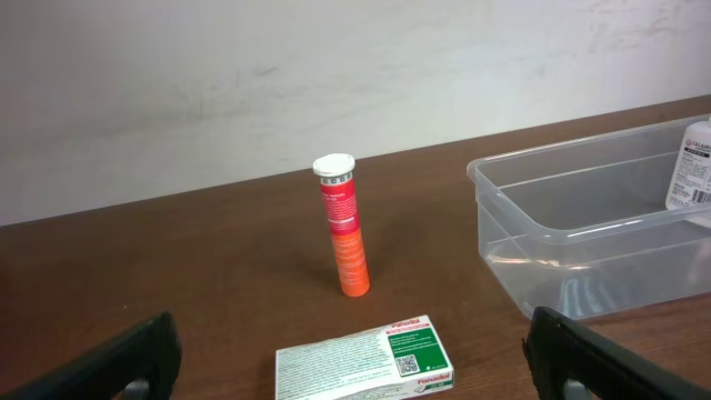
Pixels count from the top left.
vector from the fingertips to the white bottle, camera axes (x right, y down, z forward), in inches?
[13.2, -1.9, 10.3]
